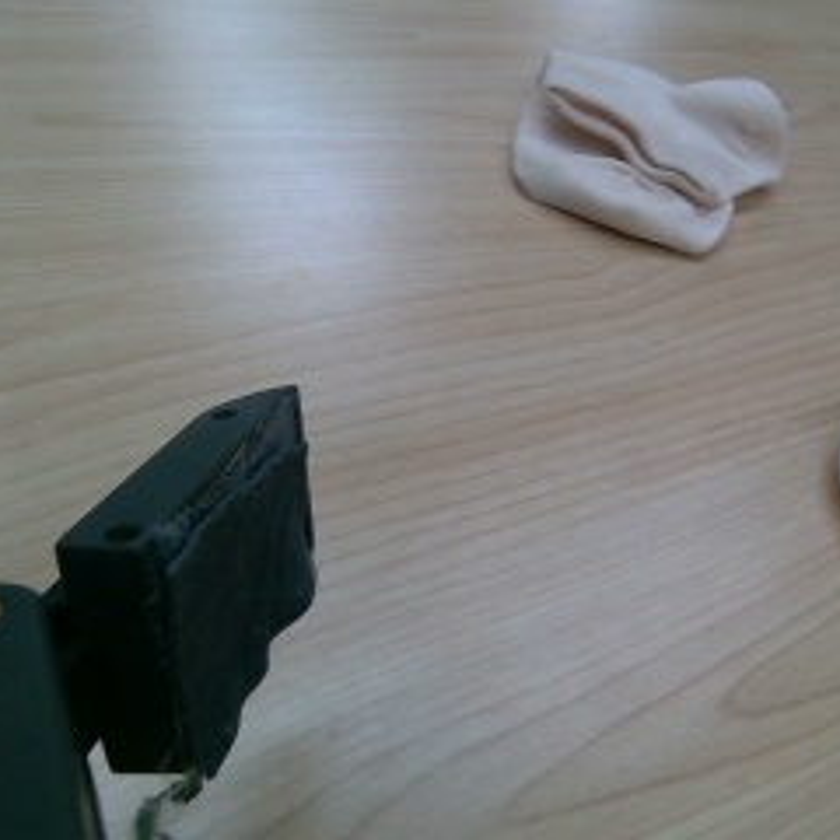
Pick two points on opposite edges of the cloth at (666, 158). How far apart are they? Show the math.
Physical size ≈ 10.3 cm
Edge pixels: (515, 136), (778, 175)
Size in the image = sqrt((778 - 515)^2 + (175 - 136)^2) = 266 px
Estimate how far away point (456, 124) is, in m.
0.28
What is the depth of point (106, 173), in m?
0.21
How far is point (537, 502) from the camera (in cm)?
17.4
